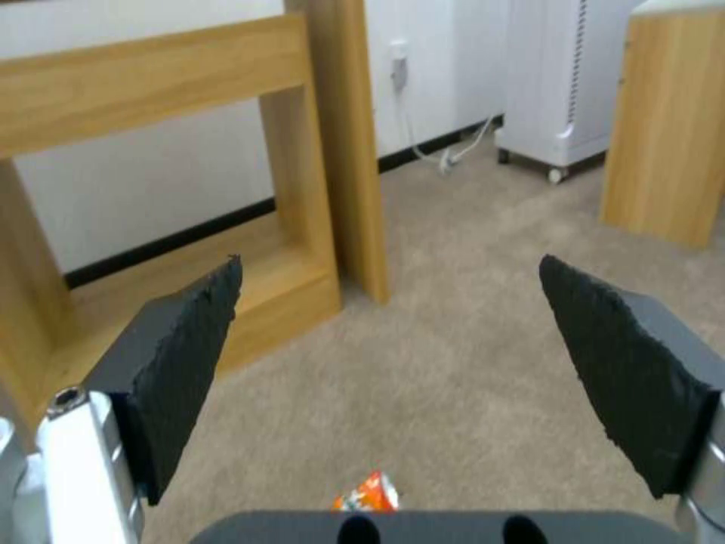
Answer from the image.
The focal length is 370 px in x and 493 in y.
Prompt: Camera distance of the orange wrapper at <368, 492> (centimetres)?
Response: 48.5

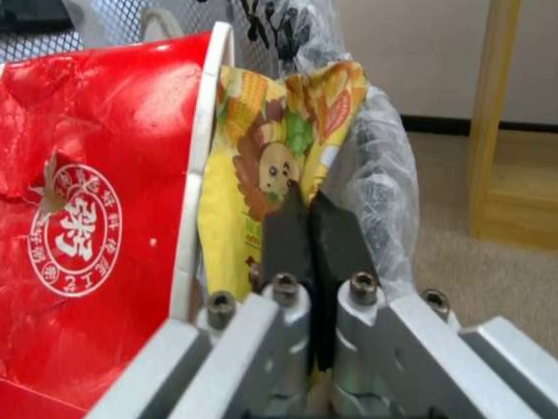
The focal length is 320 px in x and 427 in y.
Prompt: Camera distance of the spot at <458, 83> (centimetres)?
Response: 117.9

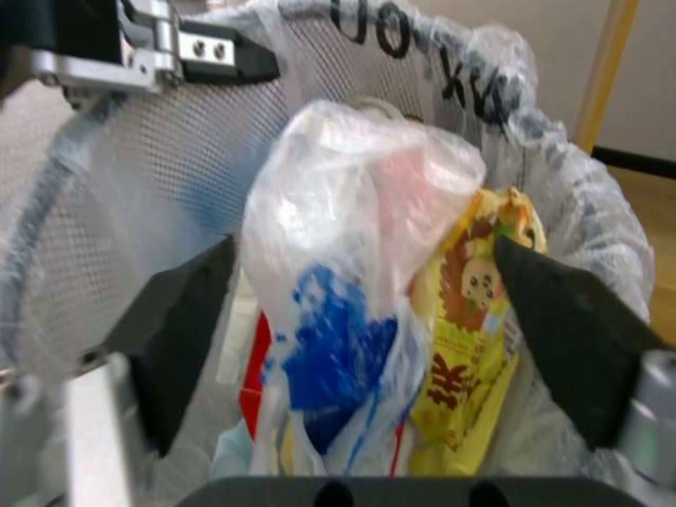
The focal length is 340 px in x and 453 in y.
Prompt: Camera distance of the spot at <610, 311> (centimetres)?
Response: 8.3

